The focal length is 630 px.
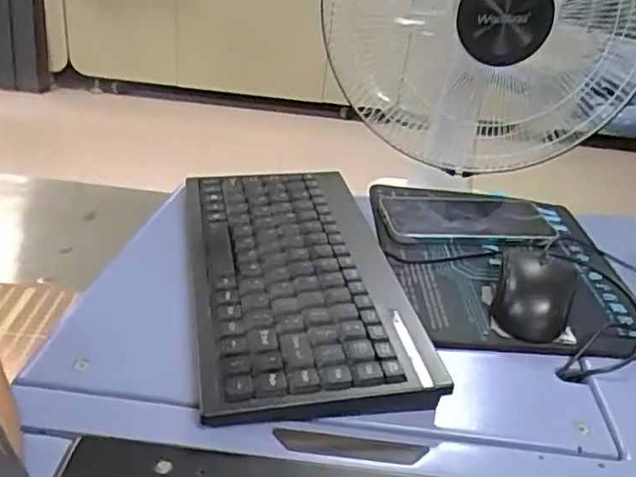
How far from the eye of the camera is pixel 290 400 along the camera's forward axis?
1.159 feet

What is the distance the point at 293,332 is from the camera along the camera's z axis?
396 millimetres

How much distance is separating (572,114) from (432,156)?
232 millimetres

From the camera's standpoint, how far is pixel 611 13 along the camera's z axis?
92.8cm

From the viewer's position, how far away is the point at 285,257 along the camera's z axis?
470 millimetres

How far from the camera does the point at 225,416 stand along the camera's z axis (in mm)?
347

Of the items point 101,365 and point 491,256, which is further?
point 491,256

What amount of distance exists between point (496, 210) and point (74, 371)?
0.397 metres

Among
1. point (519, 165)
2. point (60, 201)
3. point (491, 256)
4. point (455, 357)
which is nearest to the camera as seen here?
point (455, 357)

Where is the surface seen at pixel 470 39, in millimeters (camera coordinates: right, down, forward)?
(220, -286, 903)

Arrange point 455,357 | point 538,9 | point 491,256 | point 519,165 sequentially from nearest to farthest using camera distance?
point 455,357, point 491,256, point 538,9, point 519,165

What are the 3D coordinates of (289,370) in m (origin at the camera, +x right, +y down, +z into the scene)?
(-0.016, 0.077, 0.367)

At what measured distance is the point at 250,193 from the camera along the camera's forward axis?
0.556 meters

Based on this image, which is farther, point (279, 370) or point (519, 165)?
point (519, 165)

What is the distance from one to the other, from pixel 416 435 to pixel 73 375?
0.205m

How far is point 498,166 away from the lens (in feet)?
3.207

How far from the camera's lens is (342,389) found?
0.360 m

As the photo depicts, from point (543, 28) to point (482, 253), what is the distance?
49.3 centimetres

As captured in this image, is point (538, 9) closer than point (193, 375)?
No

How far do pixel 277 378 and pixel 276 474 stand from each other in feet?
0.175

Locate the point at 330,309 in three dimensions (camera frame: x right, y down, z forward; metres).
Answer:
(0.008, 0.046, 0.411)

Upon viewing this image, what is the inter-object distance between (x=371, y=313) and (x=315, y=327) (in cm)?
4.2

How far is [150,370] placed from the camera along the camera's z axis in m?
0.384
